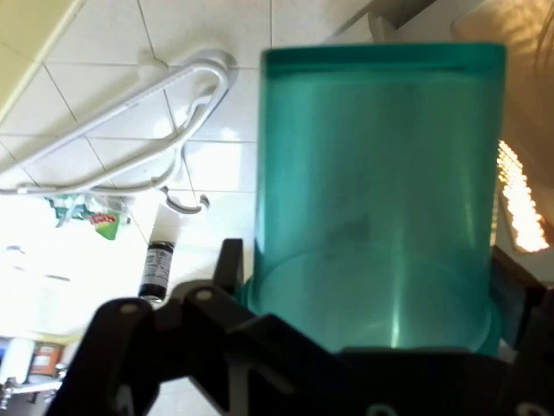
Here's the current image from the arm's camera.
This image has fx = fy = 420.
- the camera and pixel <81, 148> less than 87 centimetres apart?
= yes
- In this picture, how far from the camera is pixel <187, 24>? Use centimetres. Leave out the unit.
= 36.4
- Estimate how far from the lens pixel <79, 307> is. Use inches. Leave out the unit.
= 41.6
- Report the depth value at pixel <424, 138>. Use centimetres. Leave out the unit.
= 12.5
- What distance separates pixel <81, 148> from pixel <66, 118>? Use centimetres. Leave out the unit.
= 5.4
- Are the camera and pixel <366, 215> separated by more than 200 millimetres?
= no
